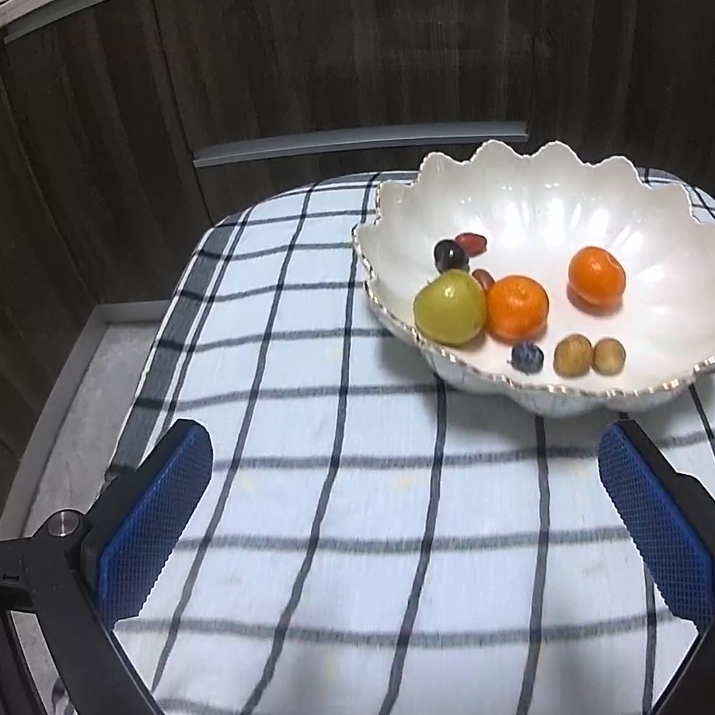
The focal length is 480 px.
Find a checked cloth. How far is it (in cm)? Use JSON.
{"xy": [403, 571], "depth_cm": 21.3}
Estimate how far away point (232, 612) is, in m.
0.19
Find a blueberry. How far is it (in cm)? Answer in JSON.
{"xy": [524, 357], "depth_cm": 29.5}
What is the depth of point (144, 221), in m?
0.85
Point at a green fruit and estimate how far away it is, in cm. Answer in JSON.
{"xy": [451, 308], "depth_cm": 29.6}
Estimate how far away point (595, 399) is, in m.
0.22
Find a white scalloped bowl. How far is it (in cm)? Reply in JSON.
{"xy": [537, 207], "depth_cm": 42.1}
